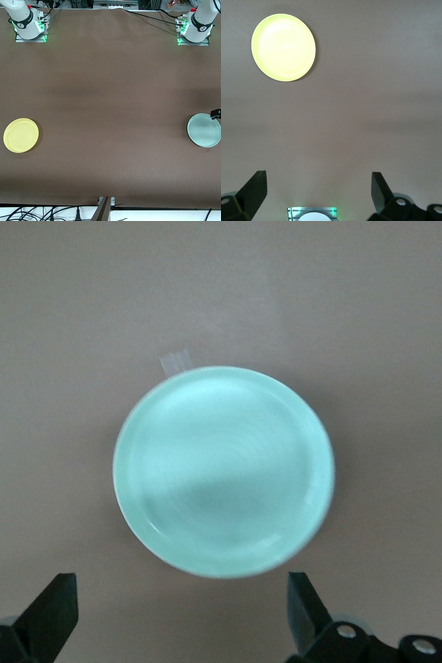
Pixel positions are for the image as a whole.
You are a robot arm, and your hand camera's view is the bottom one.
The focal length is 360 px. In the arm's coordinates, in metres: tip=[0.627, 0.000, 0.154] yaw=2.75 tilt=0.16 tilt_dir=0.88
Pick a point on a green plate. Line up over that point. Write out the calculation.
Green plate: pixel (224, 469)
Going straight down, the gripper lands at: (200, 474)
Error right in the image ≈ 0.020 m
Error up in the image ≈ 0.004 m
Image right, in the arm's axes = (cos(yaw), sin(yaw)) = (cos(2.75), sin(2.75)) = (-0.924, 0.382)
Image up, in the arm's axes = (-sin(yaw), cos(yaw)) = (-0.382, -0.924)
Move = error right · image right + error up · image up = 0.020 · (-0.924, 0.382) + 0.004 · (-0.382, -0.924) = (-0.020, 0.004) m
Goal = tip + move = (0.627, 0.000) + (-0.020, 0.004) = (0.607, 0.004) m
Length of the move = √((-0.020)² + 0.004²) = 0.02040 m
Already lined up (within 0.02 m)? 0.02040 ≥ 0.02, so no
